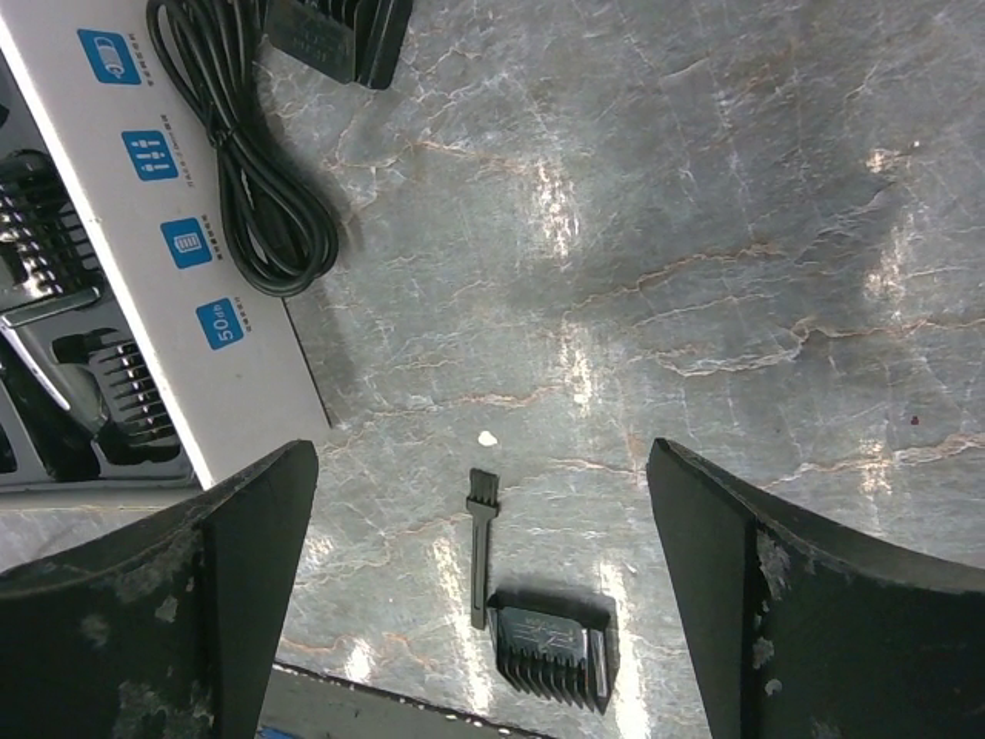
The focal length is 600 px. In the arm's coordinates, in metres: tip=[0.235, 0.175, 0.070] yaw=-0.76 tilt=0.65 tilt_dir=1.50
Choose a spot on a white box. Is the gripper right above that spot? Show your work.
White box: at (131, 153)
Spot straight below the gripper: (561, 373)
Gap right in the image ≈ -0.129 m
Gap up in the image ≈ 0.069 m
Image right, in the arm's axes = (cos(yaw), sin(yaw)) = (cos(-0.76), sin(-0.76)) = (0.725, -0.689)
Image up, in the arm's axes = (-sin(yaw), cos(yaw)) = (0.689, 0.725)
Move = gap right × image right + gap up × image up = -0.129 × (0.725, -0.689) + 0.069 × (0.689, 0.725) = (-0.046, 0.139) m
New position = tip + move = (0.235, 0.175) + (-0.046, 0.139) = (0.189, 0.314) m
Distance to move = √((-0.046)² + 0.139²) = 0.146 m
Lined up (within 0.02 m)? 0.146 ≥ 0.02, so no
